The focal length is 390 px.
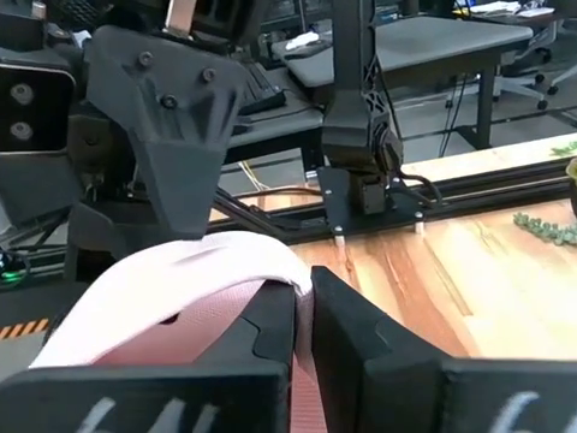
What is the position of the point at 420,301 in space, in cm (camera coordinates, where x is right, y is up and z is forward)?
(14.3, -9.2, 43.2)

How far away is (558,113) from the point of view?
2704mm

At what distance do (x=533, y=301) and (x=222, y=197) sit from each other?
37.8 cm

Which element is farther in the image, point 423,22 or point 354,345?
point 423,22

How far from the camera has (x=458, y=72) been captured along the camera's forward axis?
0.814 metres

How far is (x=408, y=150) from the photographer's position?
8.729ft

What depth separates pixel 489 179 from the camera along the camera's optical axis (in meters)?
0.594

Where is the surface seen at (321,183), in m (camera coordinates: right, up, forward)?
(0.054, 0.055, 0.650)

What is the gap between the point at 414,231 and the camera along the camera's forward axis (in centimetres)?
53.9

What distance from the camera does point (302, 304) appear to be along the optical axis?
9.2 cm

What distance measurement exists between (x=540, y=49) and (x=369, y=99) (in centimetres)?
365.4

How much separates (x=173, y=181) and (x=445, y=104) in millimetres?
3534

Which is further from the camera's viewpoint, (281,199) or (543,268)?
(281,199)

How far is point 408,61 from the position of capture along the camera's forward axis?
2.560ft

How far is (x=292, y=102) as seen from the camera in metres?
0.892

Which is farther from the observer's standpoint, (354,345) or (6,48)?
(6,48)

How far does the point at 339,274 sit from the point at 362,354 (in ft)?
1.420
